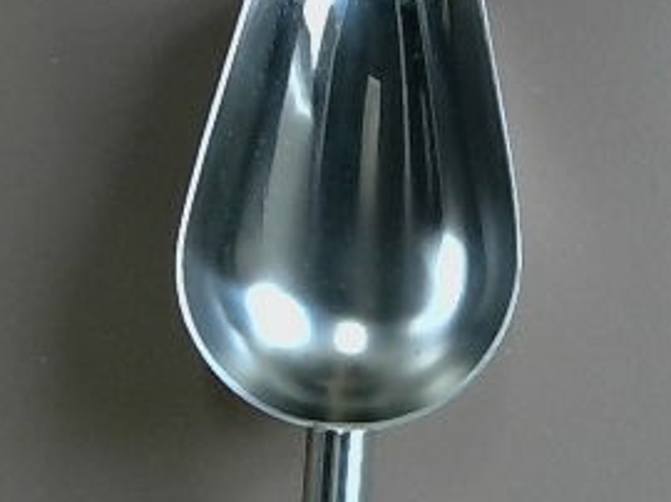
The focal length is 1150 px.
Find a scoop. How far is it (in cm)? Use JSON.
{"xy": [351, 229], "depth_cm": 34.5}
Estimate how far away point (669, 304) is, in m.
0.359
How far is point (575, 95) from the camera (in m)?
0.363
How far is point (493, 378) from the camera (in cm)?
36.0
